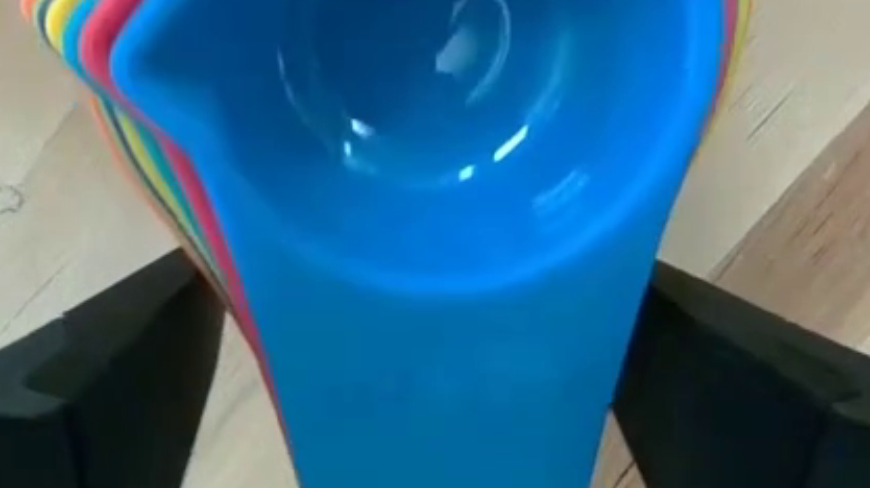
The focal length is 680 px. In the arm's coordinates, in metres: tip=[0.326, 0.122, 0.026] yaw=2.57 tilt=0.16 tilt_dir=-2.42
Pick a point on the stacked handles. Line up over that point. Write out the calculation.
Stacked handles: pixel (449, 393)
Going straight down, the gripper lands at: (411, 267)
Gap right in the image ≈ 0.000 m
Gap up in the image ≈ -0.004 m
Image right, in the arm's axes = (cos(yaw), sin(yaw)) = (cos(2.57), sin(2.57)) = (-0.841, 0.541)
Image up, in the arm's axes = (-sin(yaw), cos(yaw)) = (-0.541, -0.841)
Move = gap right × image right + gap up × image up = 0.000 × (-0.841, 0.541) + (-0.004) × (-0.541, -0.841) = (0.002, 0.003) m
New position = tip + move = (0.326, 0.122) + (0.002, 0.003) = (0.328, 0.125) m
Length of the move = √(0.002² + 0.003²) = 0.004 m
Lined up already (within 0.02 m)? 0.004 < 0.02, so yes
